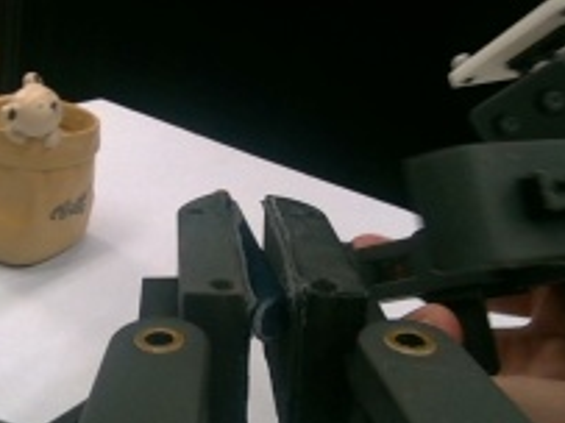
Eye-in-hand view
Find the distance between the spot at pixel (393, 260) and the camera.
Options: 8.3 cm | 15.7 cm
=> 15.7 cm
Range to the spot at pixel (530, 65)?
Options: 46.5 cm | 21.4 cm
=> 21.4 cm
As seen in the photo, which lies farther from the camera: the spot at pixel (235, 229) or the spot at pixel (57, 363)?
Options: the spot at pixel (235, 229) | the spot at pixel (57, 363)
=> the spot at pixel (57, 363)
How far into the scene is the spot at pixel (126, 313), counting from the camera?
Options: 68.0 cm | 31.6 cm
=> 31.6 cm
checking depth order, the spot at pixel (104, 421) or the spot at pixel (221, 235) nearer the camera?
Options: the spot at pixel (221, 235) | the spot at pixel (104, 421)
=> the spot at pixel (104, 421)
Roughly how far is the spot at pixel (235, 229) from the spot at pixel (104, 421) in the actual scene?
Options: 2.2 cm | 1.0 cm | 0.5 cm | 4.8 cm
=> 4.8 cm
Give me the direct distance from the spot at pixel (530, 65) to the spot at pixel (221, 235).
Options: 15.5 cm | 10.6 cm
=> 15.5 cm
